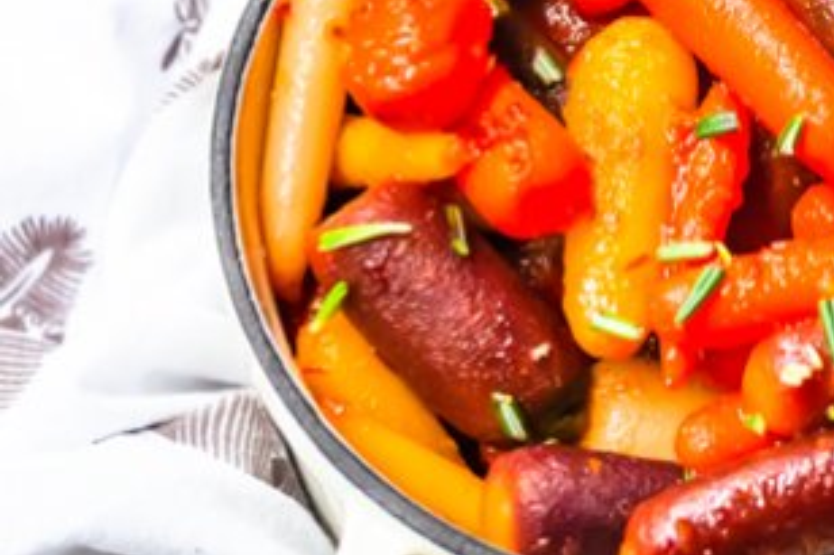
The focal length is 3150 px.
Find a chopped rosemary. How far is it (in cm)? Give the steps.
Position in the image: (361, 234)
Edges: (315, 245), (412, 226)
Span in pixels = sqrt((412 - 315)**2 + (245 - 226)**2) = 99 px
True span ~ 1.7 cm
Distance from the camera = focal length * true span / span in pixels = 3150 * 1.7 / 99 = 54.1 cm
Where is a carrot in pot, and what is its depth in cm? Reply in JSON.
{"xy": [310, 85], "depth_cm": 54.6}
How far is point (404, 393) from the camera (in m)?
0.538
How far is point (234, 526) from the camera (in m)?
0.569
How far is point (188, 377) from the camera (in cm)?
60.3
